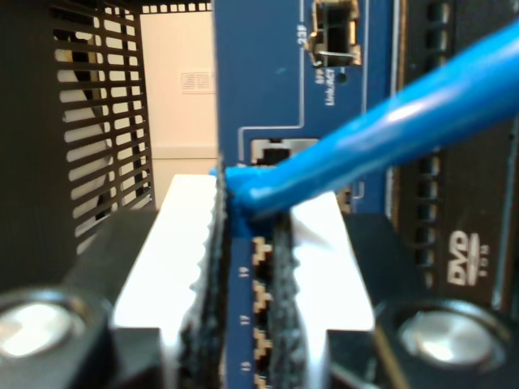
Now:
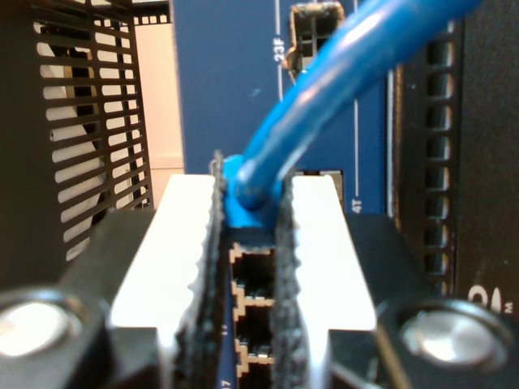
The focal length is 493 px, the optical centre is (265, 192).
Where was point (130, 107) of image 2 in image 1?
[134, 93]
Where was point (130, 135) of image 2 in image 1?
[133, 120]
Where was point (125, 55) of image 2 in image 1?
[129, 42]
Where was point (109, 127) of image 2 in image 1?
[115, 111]
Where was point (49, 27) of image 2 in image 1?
[63, 13]
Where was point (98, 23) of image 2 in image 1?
[109, 10]
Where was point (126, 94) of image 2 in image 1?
[131, 80]
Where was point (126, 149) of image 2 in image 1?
[129, 134]
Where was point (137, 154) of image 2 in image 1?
[140, 139]
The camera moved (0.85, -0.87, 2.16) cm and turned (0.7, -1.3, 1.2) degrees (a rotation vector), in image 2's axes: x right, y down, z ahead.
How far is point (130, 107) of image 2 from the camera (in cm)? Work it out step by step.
Same point in image 1: (134, 93)
Lens distortion: small
Corrected for the turn = (134, 93) rotated by (-0.7, 1.3, -1.2) degrees = (144, 102)
Parallax in x = 144 − 130 = 14 px
Pixels from centre = 144 − 265 = -121 px
Depth = (focal length × move right − pixels from centre × move ahead) / parallax = (493 × 0.85 − (-121) × 2.16) / 14 = (419.05 − (-261.36)) / 14 = 680.41 / 14 = 48.6 cm
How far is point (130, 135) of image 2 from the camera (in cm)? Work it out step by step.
Same point in image 1: (133, 120)
Lens distortion: small
Corrected for the turn = (133, 120) rotated by (-0.7, 1.3, -1.2) degrees = (144, 129)
Parallax in x = 144 − 130 = 14 px
Pixels from centre = 144 − 265 = -121 px
Depth = (focal length × move right − pixels from centre × move ahead) / parallax = (493 × 0.85 − (-121) × 2.16) / 14 = (419.05 − (-261.36)) / 14 = 680.41 / 14 = 48.6 cm
